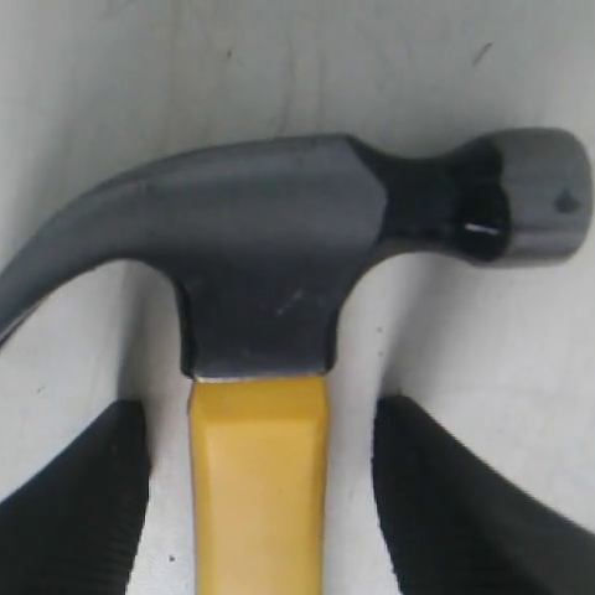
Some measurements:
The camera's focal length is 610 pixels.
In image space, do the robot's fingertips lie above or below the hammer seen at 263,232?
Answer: below
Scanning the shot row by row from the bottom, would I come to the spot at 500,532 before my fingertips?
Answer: yep
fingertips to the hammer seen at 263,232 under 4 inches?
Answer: yep
